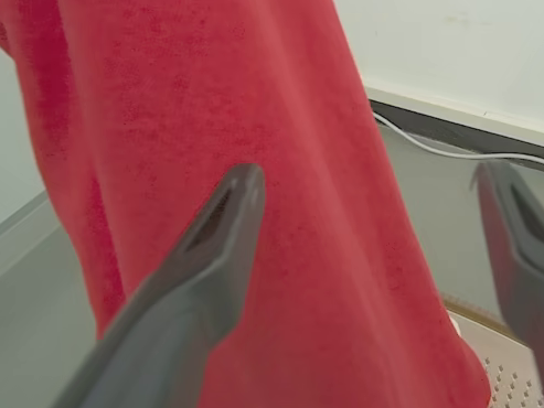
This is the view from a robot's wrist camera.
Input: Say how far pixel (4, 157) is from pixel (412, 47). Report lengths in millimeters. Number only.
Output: 491
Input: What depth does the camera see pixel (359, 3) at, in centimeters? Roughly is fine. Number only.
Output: 70
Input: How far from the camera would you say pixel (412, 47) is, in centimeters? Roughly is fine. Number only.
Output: 68
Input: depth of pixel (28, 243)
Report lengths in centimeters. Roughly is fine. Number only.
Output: 66
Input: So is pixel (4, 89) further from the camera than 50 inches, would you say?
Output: No.
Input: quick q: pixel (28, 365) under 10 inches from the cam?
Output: No.
